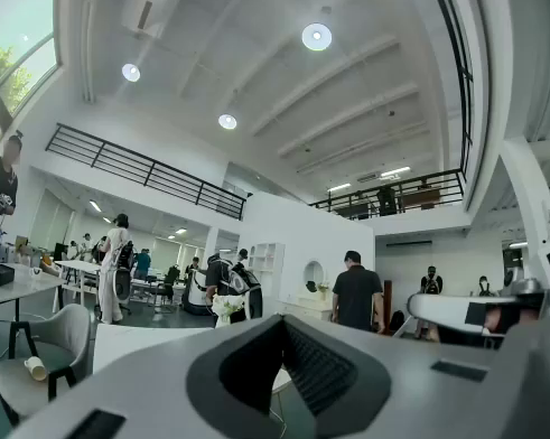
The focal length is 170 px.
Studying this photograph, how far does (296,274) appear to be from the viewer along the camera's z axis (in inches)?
124.75

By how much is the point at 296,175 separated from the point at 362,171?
2971 millimetres

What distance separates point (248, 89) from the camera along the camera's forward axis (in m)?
4.558

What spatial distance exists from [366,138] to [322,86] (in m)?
2.543

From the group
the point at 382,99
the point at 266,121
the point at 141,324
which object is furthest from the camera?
the point at 266,121

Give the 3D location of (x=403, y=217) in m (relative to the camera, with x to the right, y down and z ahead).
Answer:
(2.959, -0.079, 3.335)

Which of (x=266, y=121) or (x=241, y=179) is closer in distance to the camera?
(x=266, y=121)

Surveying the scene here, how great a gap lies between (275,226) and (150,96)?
5.652m

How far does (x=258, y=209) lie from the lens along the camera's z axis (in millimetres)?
4827

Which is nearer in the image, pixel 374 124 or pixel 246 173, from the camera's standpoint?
pixel 374 124

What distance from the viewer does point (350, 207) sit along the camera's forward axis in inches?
169.68

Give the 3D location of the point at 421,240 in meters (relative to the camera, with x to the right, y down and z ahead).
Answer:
(3.776, 0.477, 3.508)

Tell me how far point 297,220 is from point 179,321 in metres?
3.151

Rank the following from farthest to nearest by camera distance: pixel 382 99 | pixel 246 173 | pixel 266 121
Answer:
pixel 246 173 → pixel 266 121 → pixel 382 99

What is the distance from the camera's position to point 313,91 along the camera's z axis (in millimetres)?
4426

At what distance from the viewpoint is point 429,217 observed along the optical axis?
292.9 cm

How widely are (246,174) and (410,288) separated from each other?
7155mm

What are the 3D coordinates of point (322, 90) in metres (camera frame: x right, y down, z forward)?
(1.372, -3.893, 4.328)

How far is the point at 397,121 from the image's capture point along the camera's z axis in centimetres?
453.0

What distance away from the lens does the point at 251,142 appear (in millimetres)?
6329

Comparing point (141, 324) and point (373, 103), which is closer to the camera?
point (141, 324)

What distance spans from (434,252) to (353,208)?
7.877ft

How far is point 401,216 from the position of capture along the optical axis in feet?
11.090
